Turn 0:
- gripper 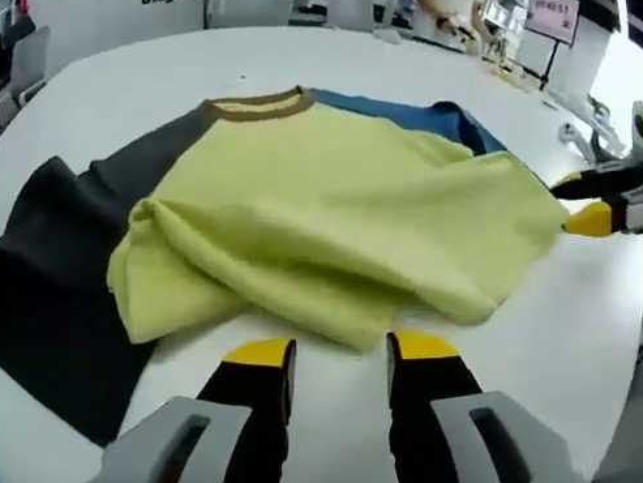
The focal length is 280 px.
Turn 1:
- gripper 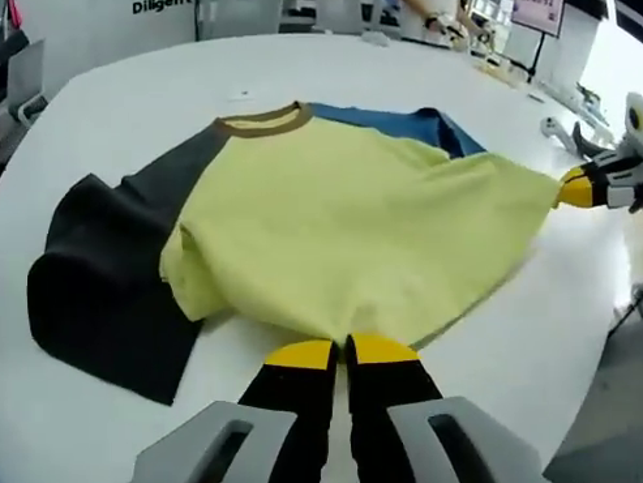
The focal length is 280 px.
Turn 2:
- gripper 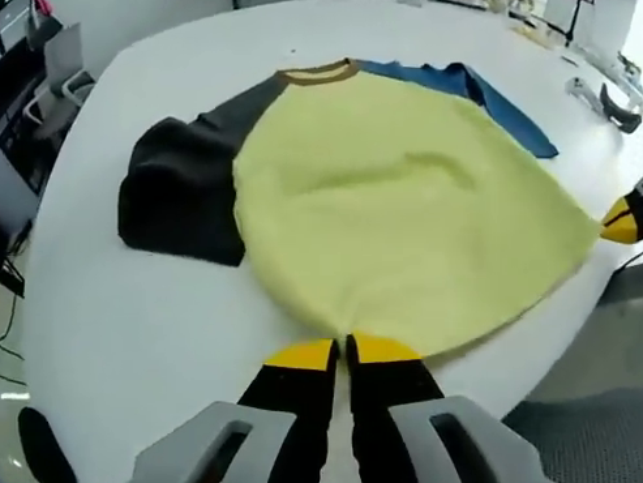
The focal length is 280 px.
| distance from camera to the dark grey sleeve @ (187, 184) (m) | 0.235 |
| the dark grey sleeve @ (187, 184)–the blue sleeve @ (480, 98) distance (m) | 0.419 |
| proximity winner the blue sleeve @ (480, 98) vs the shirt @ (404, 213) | shirt |
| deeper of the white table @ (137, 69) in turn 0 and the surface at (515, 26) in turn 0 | surface at (515, 26) in turn 0 |
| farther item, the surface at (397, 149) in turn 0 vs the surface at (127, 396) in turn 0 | surface at (397, 149) in turn 0 |
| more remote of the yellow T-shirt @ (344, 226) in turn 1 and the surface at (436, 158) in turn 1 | surface at (436, 158) in turn 1 |
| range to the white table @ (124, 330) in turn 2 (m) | 0.179 |
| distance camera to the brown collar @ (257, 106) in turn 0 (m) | 0.266 |
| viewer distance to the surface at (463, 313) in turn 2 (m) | 0.184 |
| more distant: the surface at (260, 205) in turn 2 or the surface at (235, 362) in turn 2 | surface at (260, 205) in turn 2 |
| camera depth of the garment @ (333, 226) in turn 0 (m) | 0.141 |
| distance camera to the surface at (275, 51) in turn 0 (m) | 0.469 |
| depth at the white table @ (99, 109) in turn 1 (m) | 0.346 |
